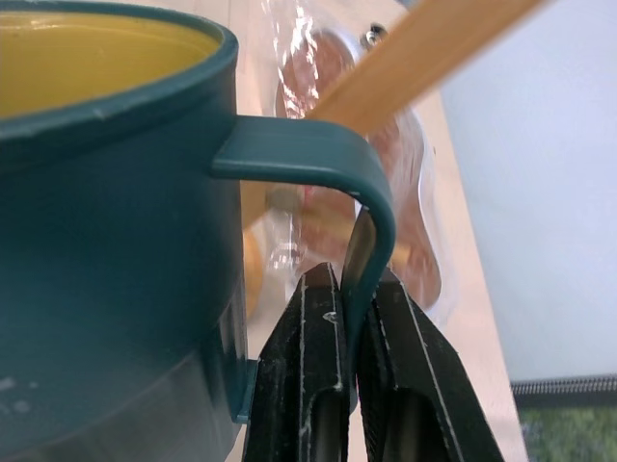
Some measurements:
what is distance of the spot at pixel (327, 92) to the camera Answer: 0.127 m
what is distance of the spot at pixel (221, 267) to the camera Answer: 0.072 m
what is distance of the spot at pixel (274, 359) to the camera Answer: 0.064 m
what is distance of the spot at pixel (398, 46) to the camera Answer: 0.110 m
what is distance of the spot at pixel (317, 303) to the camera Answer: 0.072 m
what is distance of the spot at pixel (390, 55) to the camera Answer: 0.112 m
